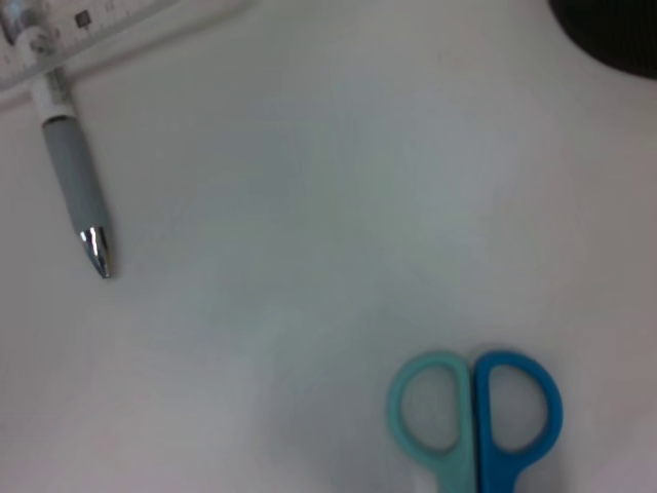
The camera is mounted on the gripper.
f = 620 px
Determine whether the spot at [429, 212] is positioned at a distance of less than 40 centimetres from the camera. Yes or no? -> Yes.
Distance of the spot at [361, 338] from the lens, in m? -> Roughly 0.200 metres.
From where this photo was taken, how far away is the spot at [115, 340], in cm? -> The spot at [115, 340] sits about 20.6 centimetres away.
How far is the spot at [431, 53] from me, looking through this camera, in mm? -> About 213 millimetres from the camera.
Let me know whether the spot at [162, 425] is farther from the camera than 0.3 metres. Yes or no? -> No.
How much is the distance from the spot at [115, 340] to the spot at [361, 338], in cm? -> 8.1 centimetres
